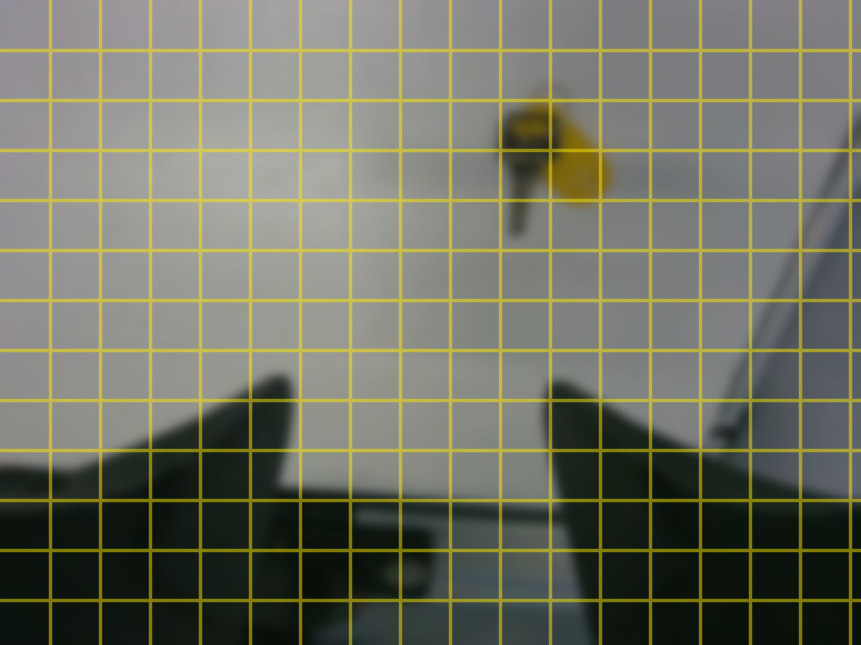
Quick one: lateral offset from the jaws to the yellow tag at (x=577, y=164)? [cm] 6.5 cm to the right.
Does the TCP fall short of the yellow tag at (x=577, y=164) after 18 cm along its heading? No.
